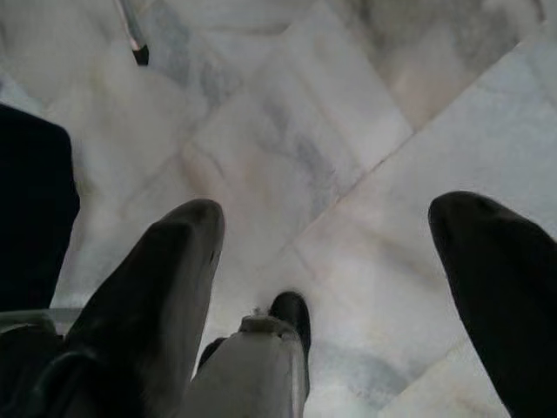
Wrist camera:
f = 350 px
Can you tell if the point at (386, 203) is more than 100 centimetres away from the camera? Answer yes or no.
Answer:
no
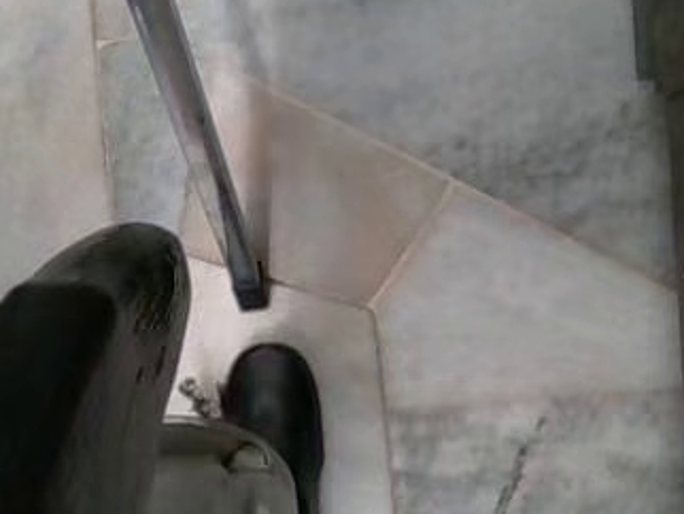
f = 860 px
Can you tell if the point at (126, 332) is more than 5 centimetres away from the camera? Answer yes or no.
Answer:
yes
